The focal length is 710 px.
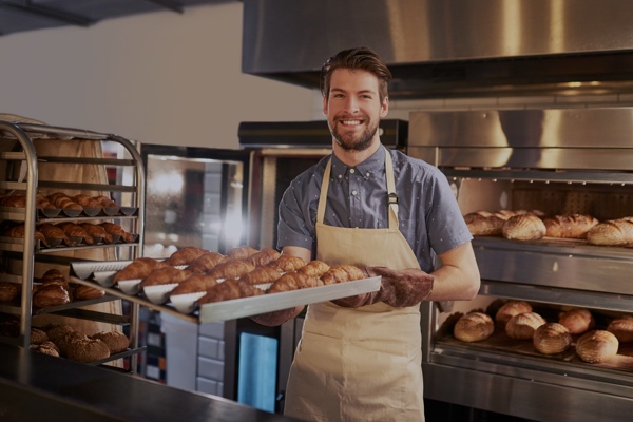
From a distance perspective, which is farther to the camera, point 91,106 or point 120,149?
point 91,106

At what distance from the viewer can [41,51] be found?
19.9 feet

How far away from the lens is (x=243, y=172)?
376 cm

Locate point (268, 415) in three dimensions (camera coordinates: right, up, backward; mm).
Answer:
(-102, -433, -1503)

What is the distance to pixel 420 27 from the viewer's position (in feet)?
10.2

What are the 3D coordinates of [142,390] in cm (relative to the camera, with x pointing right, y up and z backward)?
(-40, -41, -162)

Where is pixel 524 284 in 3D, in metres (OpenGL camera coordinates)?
(0.85, -0.30, -2.88)

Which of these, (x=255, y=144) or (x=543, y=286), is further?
(x=255, y=144)

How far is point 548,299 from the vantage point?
280 centimetres

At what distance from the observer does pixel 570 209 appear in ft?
11.1

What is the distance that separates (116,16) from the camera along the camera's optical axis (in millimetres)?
5391

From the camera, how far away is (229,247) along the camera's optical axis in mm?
3867

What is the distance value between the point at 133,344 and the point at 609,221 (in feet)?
6.50

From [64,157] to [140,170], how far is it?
0.27 m

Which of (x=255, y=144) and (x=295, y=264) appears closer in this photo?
(x=295, y=264)

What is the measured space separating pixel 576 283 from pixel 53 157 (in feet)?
6.64

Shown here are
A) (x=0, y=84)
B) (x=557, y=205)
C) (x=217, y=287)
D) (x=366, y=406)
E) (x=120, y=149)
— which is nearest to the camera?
(x=217, y=287)

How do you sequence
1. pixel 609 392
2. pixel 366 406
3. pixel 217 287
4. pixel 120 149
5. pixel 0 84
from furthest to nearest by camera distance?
1. pixel 0 84
2. pixel 120 149
3. pixel 609 392
4. pixel 366 406
5. pixel 217 287

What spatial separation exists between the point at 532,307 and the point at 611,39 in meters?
1.30

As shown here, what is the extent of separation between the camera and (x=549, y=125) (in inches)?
110

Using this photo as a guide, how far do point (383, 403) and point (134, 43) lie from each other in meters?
3.96

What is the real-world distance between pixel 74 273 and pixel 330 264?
93cm

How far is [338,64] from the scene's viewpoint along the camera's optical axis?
2117mm
